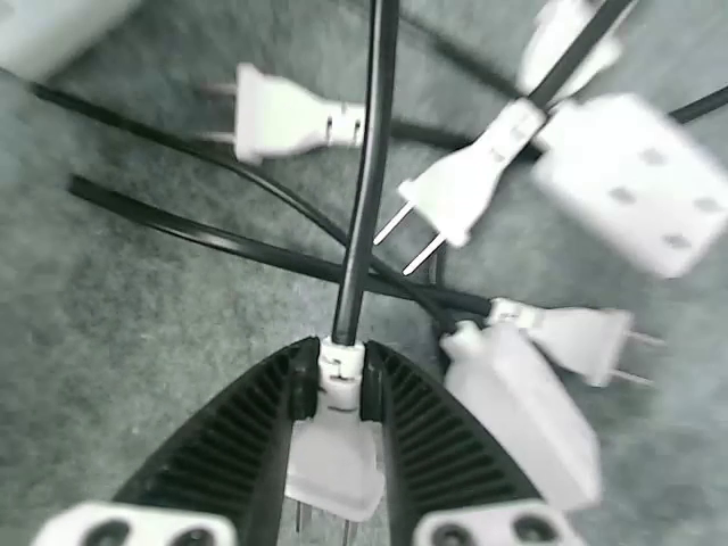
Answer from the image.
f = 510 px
1. closer one? the spot at 696,283 / the white plug at 332,454
A) the white plug at 332,454
B) the spot at 696,283
A
2. Could you estimate how far the spot at 397,192 is from the camera?
A) 10 in
B) 6 in
B
3. Give me the depth of the spot at 338,506.
A) 5 in
B) 4 in
A
4. the spot at 686,77 further from lens than the spot at 220,509
A) Yes
B) No
A
5. What's the distance from my viewpoint to the spot at 273,121?
A) 3 in
B) 9 in
C) 2 in
D) 5 in
D
6. Does the spot at 637,330 fall at a range of less than 16 in from the camera?
A) Yes
B) No
A
